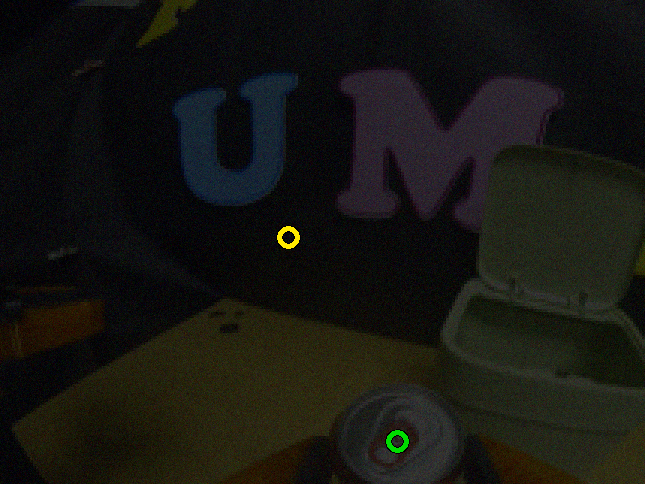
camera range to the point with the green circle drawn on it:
10.1 cm
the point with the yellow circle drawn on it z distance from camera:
70.7 cm
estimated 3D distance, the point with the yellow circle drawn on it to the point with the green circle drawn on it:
62.2 cm
